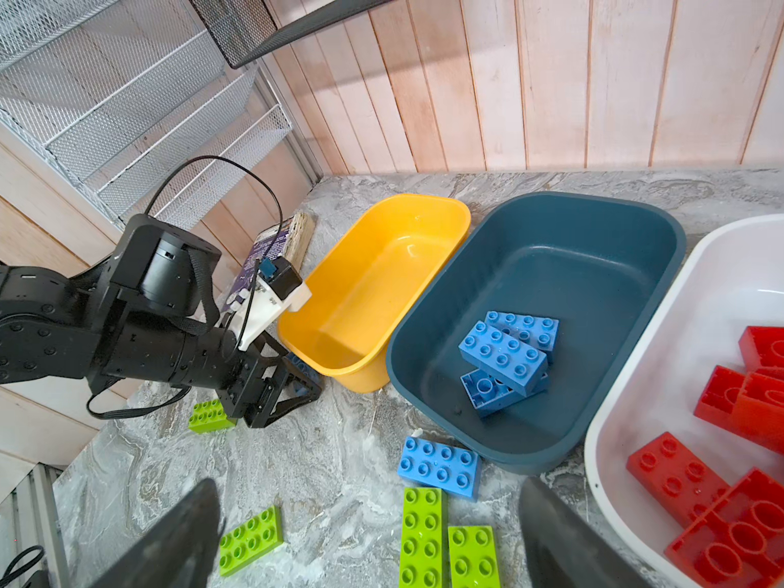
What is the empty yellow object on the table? A plastic tub
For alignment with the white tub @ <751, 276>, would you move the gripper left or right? Right.
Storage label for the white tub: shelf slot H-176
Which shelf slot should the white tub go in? Slot H-176
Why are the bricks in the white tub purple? They aren't purple; they're red.
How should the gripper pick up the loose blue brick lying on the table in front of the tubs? Grip it across its two long sides and lift it straight up.
